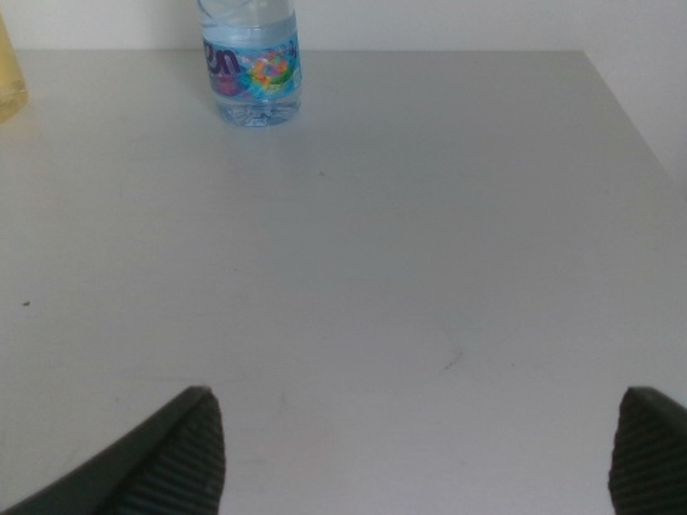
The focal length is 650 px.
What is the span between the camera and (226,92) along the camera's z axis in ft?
1.537

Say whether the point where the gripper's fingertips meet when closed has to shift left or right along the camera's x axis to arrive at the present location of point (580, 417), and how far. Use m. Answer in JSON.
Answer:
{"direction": "right", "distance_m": 0.086}

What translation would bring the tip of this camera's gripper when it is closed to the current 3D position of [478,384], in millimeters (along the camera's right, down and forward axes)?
(46, 24, 166)

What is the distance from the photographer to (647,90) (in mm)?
620

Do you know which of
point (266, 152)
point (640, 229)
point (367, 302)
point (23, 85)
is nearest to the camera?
point (367, 302)

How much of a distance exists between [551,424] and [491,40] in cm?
42.7

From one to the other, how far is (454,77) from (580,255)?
0.256 metres

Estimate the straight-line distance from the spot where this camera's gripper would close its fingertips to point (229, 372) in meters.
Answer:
0.187

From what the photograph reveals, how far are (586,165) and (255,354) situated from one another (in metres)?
0.271

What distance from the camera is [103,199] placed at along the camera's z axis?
41.0 centimetres

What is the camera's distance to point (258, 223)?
388 mm

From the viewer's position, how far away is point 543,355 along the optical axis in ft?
0.978

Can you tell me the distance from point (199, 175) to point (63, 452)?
0.711 feet

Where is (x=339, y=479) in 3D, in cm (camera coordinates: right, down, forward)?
(-0.1, 8.5, 24.8)

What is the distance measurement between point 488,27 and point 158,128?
1.011ft

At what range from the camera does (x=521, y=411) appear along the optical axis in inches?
10.70

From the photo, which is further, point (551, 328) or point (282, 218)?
point (282, 218)

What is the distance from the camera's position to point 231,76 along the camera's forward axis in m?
0.458

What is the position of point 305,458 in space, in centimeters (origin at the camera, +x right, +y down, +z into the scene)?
(-1.5, 7.9, 25.6)

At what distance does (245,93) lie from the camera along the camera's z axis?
18.26 inches

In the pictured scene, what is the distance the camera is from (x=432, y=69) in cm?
57.4

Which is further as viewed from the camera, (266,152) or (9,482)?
(266,152)

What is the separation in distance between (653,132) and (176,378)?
0.558 m

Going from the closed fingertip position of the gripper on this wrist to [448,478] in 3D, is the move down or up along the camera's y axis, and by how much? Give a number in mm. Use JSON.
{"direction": "down", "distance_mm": 52}

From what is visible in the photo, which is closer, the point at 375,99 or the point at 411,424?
the point at 411,424

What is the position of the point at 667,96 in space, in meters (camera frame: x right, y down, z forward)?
(0.318, -0.158, 0.622)

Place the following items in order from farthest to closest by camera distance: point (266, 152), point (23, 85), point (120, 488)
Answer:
1. point (23, 85)
2. point (266, 152)
3. point (120, 488)
